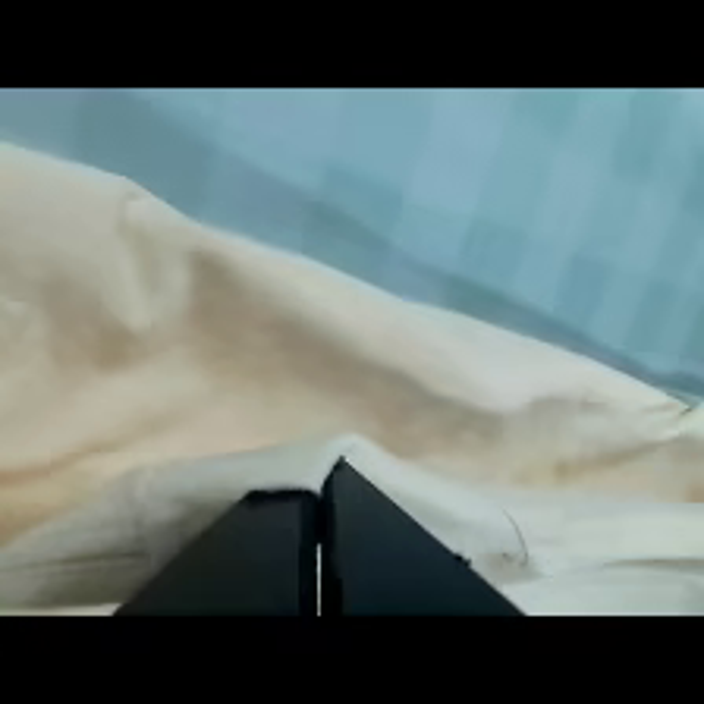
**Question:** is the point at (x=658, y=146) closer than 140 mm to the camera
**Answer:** No

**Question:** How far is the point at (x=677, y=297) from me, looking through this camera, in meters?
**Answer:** Approximately 0.39 m.

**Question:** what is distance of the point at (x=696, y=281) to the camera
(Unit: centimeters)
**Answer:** 40 cm, roughly.

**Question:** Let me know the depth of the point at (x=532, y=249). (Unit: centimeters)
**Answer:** Depth: 30 cm.

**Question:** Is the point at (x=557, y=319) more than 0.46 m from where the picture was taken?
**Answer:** No

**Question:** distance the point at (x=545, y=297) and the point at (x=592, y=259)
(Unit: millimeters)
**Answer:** Approximately 32 mm.

